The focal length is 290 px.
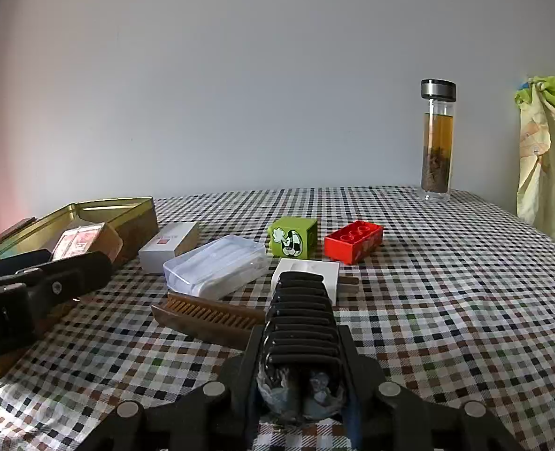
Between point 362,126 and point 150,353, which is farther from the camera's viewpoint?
point 362,126

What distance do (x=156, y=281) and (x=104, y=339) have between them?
0.280ft

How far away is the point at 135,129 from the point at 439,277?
23.85 inches

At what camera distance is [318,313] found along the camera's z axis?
10.5 centimetres

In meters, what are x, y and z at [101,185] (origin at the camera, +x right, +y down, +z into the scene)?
(-0.417, -0.105, 0.587)

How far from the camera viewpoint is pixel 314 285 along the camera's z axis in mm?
123

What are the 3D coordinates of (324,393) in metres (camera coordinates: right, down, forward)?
(0.013, 0.047, 0.070)

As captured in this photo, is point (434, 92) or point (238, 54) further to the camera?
point (238, 54)

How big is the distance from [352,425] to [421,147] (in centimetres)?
57.0

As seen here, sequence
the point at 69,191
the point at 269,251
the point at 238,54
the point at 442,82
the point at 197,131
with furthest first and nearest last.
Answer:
1. the point at 69,191
2. the point at 197,131
3. the point at 238,54
4. the point at 442,82
5. the point at 269,251

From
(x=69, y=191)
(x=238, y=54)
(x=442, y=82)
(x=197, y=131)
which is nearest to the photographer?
(x=442, y=82)

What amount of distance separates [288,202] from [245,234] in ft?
0.475

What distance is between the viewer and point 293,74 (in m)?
0.492

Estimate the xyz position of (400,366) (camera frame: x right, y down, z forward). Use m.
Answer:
(0.070, 0.079, 0.138)

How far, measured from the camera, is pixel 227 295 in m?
0.222

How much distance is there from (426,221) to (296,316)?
332 millimetres

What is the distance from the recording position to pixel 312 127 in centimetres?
52.3

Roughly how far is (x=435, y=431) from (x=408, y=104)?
57.0cm

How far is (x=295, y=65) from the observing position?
1.591ft

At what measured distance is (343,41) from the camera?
461 millimetres

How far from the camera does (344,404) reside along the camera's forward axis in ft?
0.231

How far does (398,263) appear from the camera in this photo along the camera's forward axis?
0.253 metres

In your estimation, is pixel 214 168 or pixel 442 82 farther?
pixel 214 168
